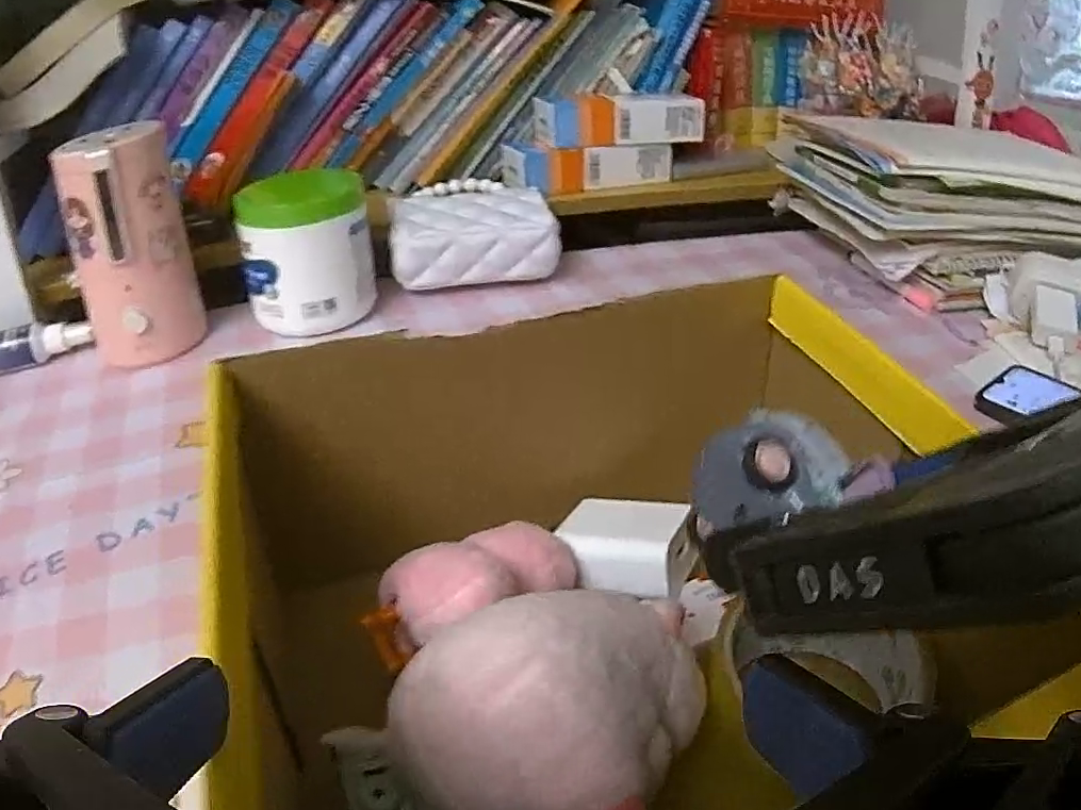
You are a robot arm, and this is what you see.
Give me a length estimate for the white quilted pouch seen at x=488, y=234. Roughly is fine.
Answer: 5 in
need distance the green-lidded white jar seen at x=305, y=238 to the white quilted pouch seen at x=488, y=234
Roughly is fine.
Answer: 5 in
